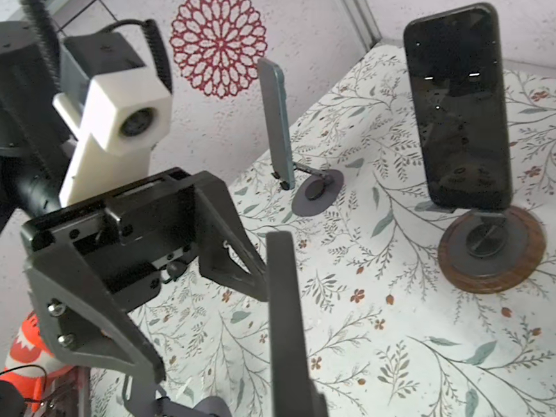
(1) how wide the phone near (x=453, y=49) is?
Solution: 7 centimeters.
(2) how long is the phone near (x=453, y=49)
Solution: 14 centimeters.
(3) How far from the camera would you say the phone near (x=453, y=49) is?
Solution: 31 centimeters.
